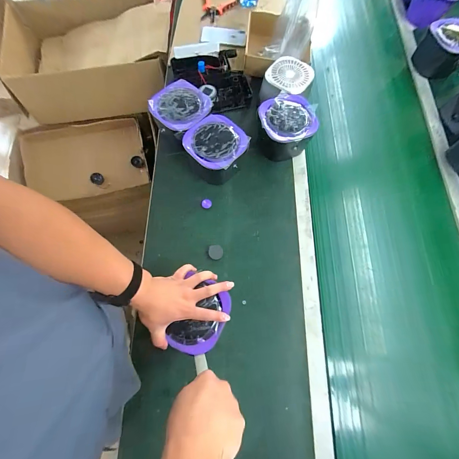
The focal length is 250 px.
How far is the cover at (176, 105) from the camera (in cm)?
64.8
